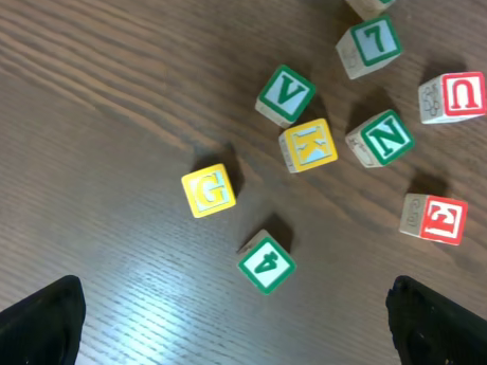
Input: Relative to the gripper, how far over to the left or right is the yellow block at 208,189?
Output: left 0.017 meters
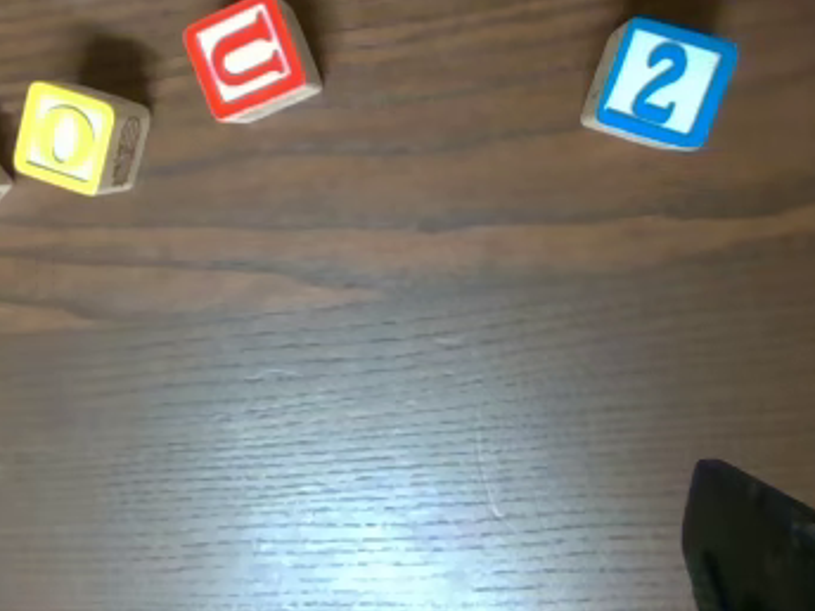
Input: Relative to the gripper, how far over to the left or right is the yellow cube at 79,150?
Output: left 0.074 meters
